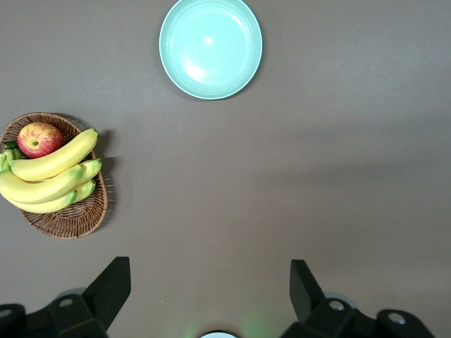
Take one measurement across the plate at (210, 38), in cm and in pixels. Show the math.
Physical size ~ 19.7 cm
Opposite edges: (159, 49), (261, 49)
Size in the image = 261 - 159 = 102 px
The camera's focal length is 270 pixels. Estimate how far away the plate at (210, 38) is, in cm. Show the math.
Depth = focal length * physical size / size in the image = 270 * 19.7 / 102 = 52.1 cm
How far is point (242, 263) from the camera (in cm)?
65.2
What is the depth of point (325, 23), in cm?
53.5
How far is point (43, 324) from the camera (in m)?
0.098
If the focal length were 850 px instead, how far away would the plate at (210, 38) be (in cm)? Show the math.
Depth = focal length * physical size / size in the image = 850 * 19.7 / 102 = 164.2 cm
